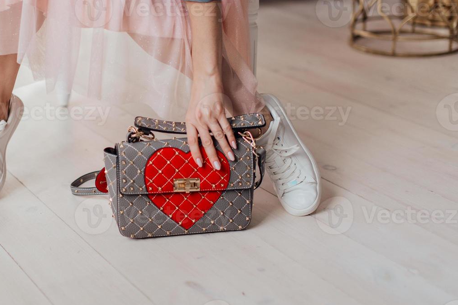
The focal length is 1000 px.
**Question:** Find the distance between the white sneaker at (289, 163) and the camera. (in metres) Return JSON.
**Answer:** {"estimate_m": 1.79}

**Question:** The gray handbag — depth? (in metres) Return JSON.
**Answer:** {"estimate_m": 1.64}

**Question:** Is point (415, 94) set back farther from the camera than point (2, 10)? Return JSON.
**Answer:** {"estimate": true}

